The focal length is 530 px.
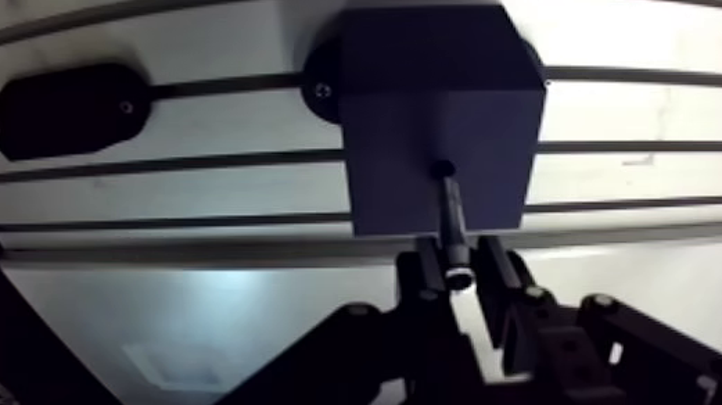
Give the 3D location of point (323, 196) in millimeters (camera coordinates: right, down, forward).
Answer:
(-22, -4, 314)

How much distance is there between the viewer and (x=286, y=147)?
11.34 inches

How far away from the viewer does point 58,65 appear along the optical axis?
0.801 feet

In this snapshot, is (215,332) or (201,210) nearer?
(201,210)

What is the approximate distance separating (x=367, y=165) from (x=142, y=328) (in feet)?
0.977

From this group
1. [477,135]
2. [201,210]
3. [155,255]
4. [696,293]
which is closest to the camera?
[477,135]

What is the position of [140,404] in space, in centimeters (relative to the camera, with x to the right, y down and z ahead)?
(-24.5, 22.4, 52.5)

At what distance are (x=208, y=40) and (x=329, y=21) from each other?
0.059 meters

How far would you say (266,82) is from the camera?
0.865 ft

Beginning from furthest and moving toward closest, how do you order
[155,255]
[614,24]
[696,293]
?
[696,293] > [155,255] > [614,24]

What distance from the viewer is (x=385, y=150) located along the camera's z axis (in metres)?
0.198

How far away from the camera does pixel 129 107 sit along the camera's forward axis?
0.828 feet

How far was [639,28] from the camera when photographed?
229 millimetres

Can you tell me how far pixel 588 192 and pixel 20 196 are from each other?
0.378 meters

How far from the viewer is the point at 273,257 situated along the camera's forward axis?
1.127 ft

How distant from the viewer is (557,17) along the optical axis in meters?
0.229

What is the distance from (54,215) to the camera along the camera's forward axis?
32.8cm

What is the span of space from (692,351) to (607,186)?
0.726ft

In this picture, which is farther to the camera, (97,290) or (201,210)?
(97,290)

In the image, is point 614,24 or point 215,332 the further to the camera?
point 215,332

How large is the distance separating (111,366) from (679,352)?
0.495 metres

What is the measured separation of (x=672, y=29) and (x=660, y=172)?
4.08 inches

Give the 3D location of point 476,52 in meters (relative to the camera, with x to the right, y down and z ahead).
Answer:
(0.044, -0.058, 0.197)
